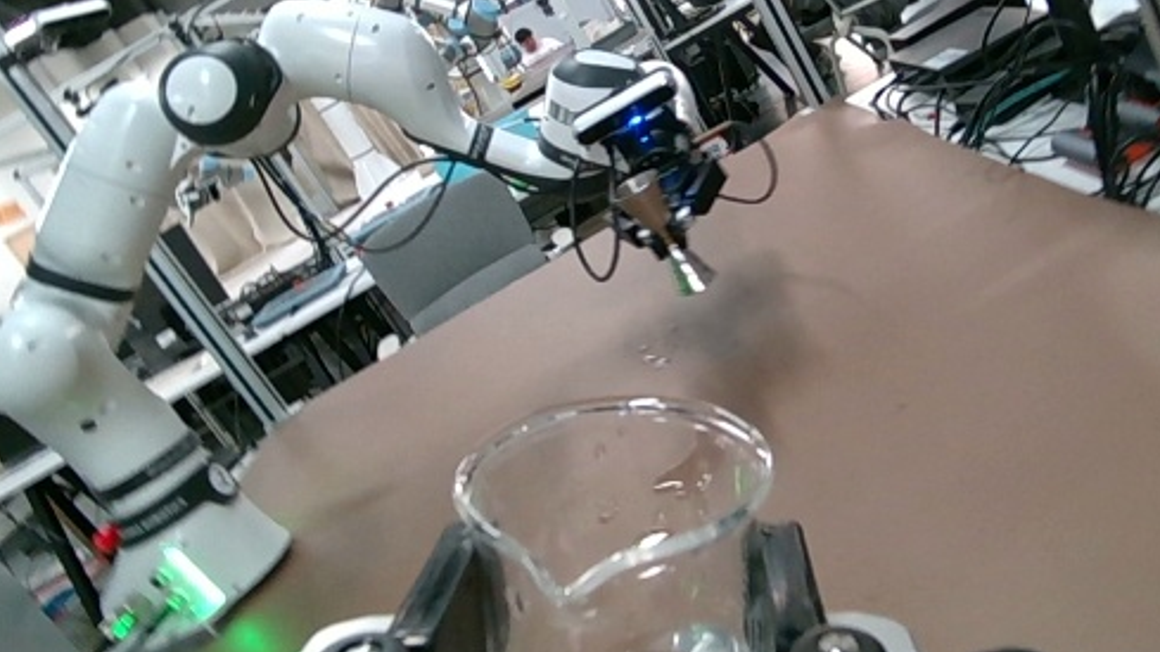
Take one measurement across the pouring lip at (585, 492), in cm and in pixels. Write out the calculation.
True size ≈ 5.1 cm
Endpoints: (483, 536), (749, 423)
Apparent size = √((749 - 483)² + (536 - 423)²) = 289 px
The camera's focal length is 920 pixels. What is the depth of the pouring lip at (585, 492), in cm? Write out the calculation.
Distance from the camera = focal length × true size / apparent size = 920 × 5.1 / 289 = 16.2 cm
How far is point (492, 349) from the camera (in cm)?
138.8
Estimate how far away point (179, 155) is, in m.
0.987
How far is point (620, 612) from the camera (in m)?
0.141
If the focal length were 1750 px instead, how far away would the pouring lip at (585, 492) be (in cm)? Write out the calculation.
Distance from the camera = focal length × true size / apparent size = 1750 × 5.1 / 289 = 30.9 cm
